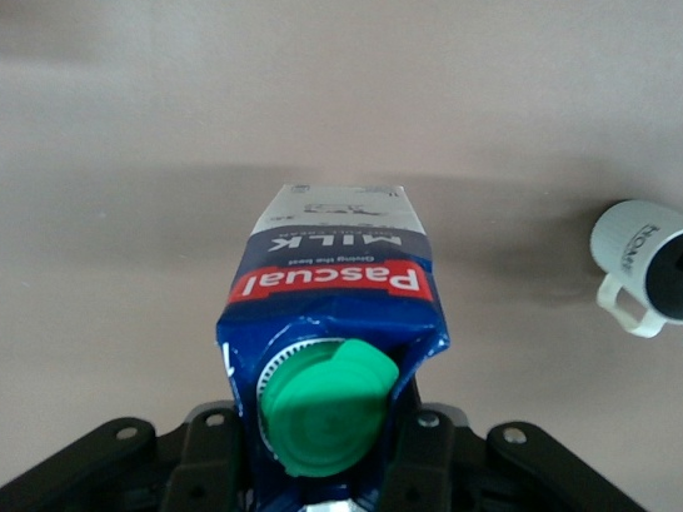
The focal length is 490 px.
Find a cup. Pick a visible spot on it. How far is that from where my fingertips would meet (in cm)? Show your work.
Where the fingertips would meet: pixel (335, 400), depth ~ 16.4 cm
Cup: pixel (641, 237), depth ~ 38.5 cm
Forward = object depth - fingertip depth = 38.5 - 16.4 = 22.1 cm
Right of the fingertips ~ 23.1 cm
Down from the fingertips ~ -4.6 cm
Total distance = sqrt(forward**2 + right**2 + down**2) = sqrt(22.1**2 + 23.1**2 + (-4.6)**2) = 32.3 cm
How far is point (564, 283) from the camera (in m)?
0.471
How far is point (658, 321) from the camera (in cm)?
39.1
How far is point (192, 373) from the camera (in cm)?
49.6
